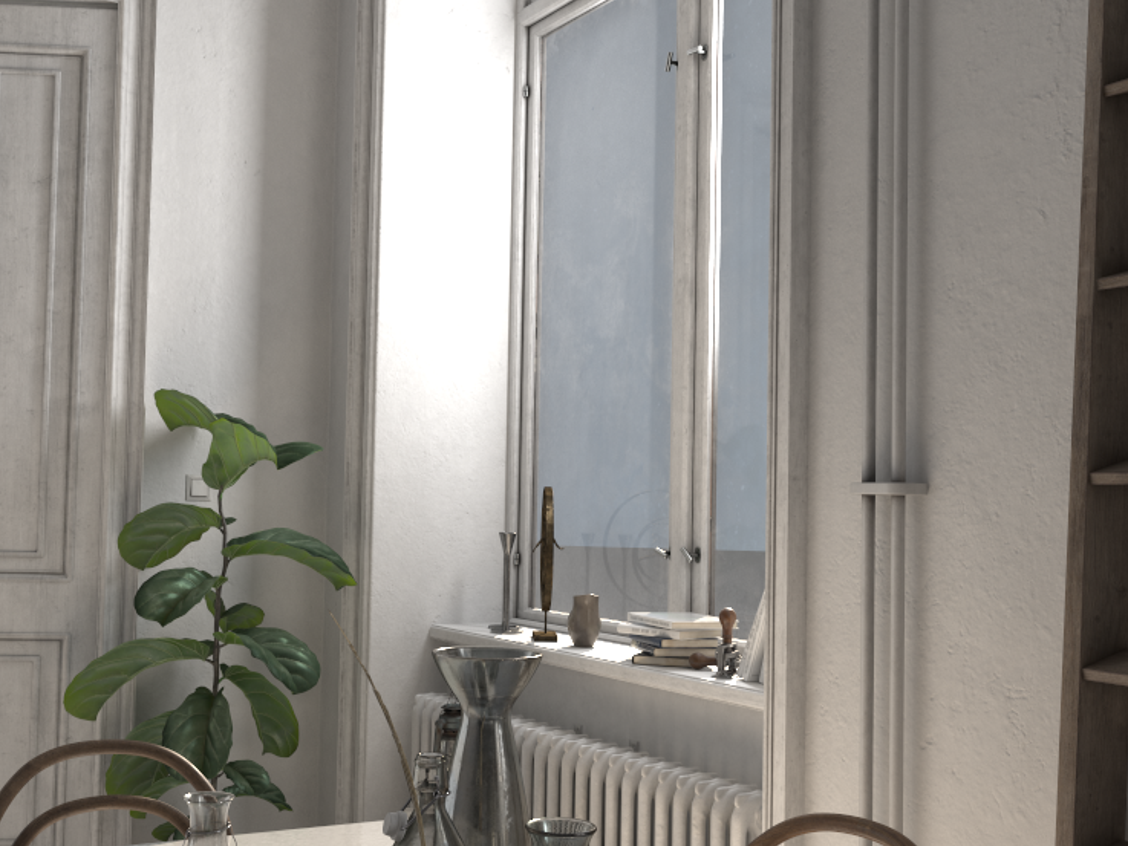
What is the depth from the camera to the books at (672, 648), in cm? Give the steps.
Edges: (635, 648), (716, 648)
Physical size parallel to the image plane ≈ 19.6 cm
Size in pixels = 716 - 635 = 81 px
Focal length ≈ 1360 px
Depth = focal length · physical size / size in pixels = 1360 · 19.6 / 81 = 329.1 cm
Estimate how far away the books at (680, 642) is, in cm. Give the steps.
Edges: (631, 641), (720, 643)
Physical size parallel to the image plane ≈ 21.5 cm
Size in pixels = √((720 - 631)² + (643 - 641)²) = 89 px
Depth = focal length · physical size / size in pixels = 1360 · 21.5 / 89 = 328.5 cm
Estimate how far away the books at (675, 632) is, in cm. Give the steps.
Edges: (616, 630), (720, 635)
Physical size parallel to the image plane ≈ 25.1 cm
Size in pixels = √((720 - 616)² + (635 - 630)²) = 104 px
Depth = focal length · physical size / size in pixels = 1360 · 25.1 / 104 = 328.2 cm
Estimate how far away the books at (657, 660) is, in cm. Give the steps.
Edges: (632, 659), (689, 661)
Physical size parallel to the image plane ≈ 13.9 cm
Size in pixels = √((689 - 632)² + (661 - 659)²) = 57 px
Depth = focal length · physical size / size in pixels = 1360 · 13.9 / 57 = 331.6 cm
